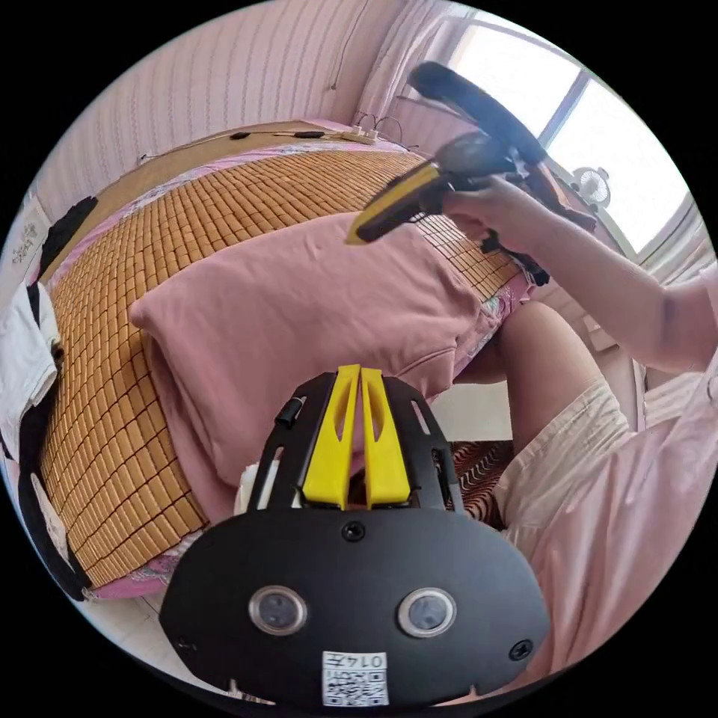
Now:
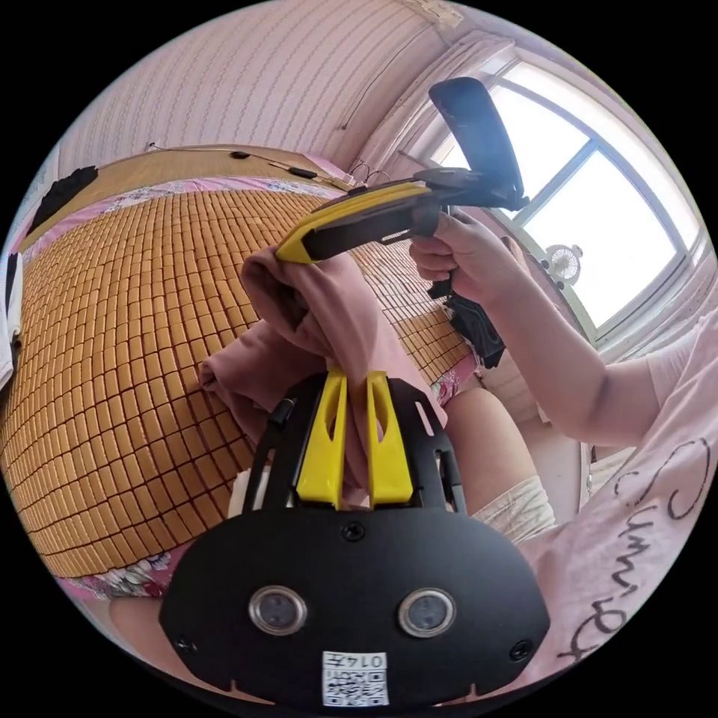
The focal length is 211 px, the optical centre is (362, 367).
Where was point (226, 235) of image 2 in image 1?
[261, 195]
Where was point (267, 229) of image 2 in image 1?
[297, 183]
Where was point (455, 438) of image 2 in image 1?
[518, 348]
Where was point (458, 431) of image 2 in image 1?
[522, 339]
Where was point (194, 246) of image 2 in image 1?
[232, 211]
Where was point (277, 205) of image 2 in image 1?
[298, 164]
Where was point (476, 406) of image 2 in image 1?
[535, 317]
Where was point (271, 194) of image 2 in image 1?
[287, 157]
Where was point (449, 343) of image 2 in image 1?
[498, 262]
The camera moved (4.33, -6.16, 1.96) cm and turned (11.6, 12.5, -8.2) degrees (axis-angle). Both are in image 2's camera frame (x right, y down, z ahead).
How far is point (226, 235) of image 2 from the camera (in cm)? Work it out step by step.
Same point in image 1: (261, 195)
Lens distortion: too large to triangulate
Estimated depth ≈ 36.1 cm
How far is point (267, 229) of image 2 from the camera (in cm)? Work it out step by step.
Same point in image 1: (297, 183)
Lens distortion: too large to triangulate
Estimated depth ≈ 43.1 cm
